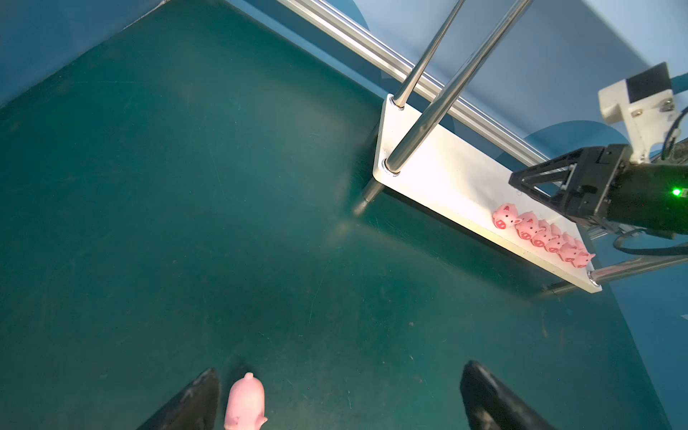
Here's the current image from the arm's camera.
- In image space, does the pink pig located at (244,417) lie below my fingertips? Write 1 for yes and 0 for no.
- 1
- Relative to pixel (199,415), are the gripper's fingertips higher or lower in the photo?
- higher
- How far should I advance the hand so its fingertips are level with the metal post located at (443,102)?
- 21.8 cm
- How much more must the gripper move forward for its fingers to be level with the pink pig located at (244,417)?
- 5.1 cm
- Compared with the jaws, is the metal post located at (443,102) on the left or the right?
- right
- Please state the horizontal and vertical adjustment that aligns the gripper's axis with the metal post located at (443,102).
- 11.1 cm right, 9.0 cm up
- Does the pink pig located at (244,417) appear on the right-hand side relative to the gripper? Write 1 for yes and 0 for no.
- 0
